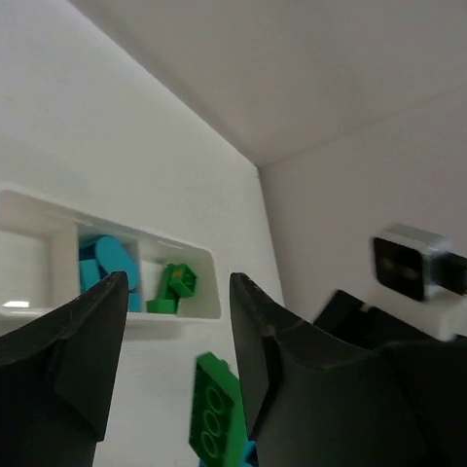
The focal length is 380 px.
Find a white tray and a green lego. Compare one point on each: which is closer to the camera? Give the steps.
White tray: pixel (19, 272), depth: about 32.8 cm
Green lego: pixel (182, 282), depth: about 47.4 cm
Compare the depths: 32.8 < 47.4
Closer: white tray
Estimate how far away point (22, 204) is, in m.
0.30
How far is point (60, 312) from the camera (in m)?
0.10
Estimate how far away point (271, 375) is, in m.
0.08
